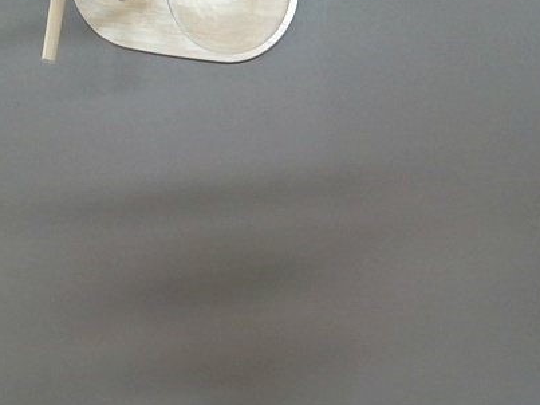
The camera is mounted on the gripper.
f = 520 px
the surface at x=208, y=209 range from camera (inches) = 22
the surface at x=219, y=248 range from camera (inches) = 22
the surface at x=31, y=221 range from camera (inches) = 21
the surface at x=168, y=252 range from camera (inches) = 22
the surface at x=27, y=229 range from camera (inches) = 21
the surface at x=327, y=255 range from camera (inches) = 23
